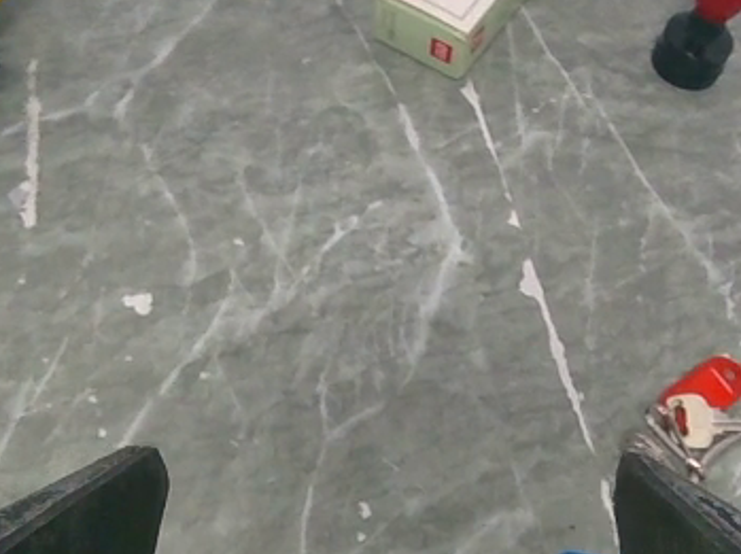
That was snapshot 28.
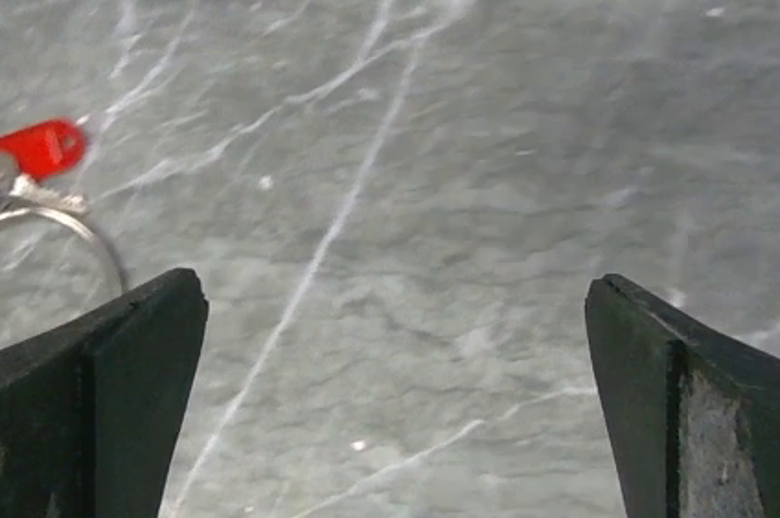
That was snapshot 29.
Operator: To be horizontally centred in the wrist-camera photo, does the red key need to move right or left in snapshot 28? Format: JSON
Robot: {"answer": "left"}
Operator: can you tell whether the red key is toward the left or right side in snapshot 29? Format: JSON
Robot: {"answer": "left"}
